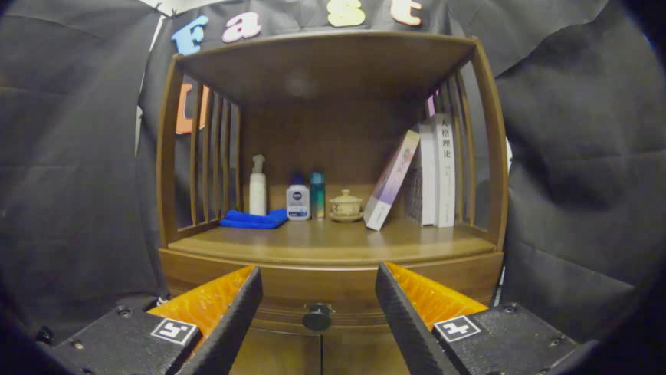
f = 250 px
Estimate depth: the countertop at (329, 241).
approx. 17.3 in
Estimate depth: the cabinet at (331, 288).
approx. 12.2 in
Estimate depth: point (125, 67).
approx. 31.6 in
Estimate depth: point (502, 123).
approx. 11.5 in
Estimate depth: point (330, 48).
approx. 14.3 in
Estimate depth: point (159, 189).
approx. 13.3 in
